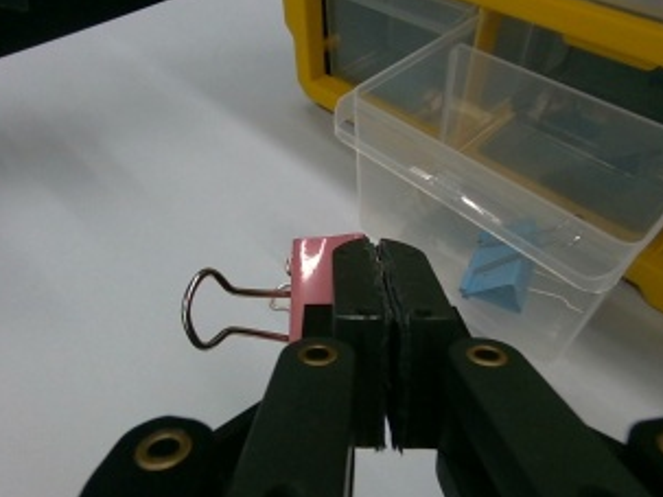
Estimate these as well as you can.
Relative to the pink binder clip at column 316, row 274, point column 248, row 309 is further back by 14 centimetres.
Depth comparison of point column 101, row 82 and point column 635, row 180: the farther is point column 101, row 82.
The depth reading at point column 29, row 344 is 24 centimetres.
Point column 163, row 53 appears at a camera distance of 43 centimetres.
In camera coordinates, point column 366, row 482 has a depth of 19 centimetres.
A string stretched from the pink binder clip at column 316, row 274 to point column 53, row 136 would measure 33 centimetres.
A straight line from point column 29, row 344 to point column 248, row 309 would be 11 centimetres long.
